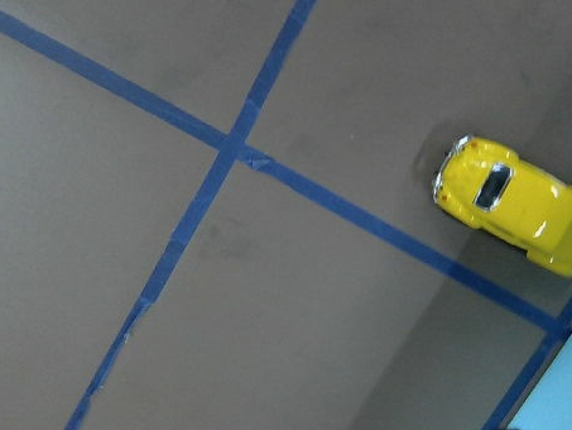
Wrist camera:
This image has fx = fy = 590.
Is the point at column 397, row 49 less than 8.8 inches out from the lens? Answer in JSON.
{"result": false}

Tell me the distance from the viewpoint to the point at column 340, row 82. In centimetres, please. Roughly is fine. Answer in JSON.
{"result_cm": 33}

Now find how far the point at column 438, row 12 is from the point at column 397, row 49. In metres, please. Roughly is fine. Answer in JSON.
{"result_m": 0.03}

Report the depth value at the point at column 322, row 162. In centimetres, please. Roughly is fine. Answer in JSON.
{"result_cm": 34}

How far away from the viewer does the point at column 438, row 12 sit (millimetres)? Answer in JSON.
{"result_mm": 328}

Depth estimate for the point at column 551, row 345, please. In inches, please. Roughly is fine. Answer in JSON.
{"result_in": 15}

